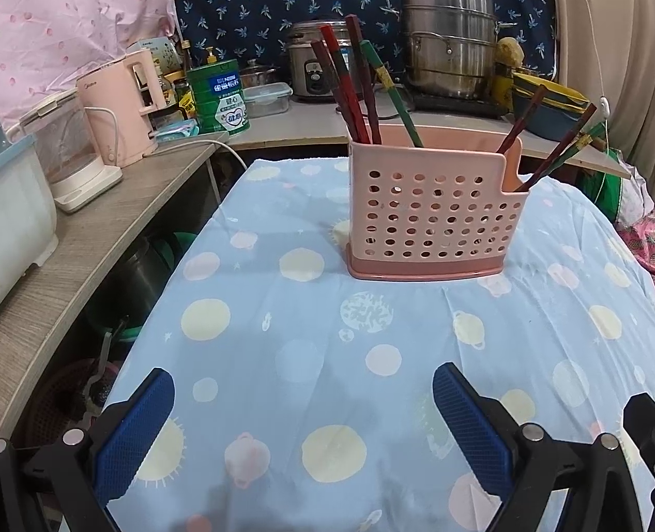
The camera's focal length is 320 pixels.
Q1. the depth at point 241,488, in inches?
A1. Approx. 7.0 in.

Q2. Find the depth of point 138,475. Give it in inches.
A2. Approx. 7.0 in.

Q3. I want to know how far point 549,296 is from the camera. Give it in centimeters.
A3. Approx. 29.4 cm.

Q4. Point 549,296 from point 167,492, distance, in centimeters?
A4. Approx. 41.1 cm.

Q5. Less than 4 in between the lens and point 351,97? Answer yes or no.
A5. No.

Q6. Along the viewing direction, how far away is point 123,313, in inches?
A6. Approx. 21.6 in.

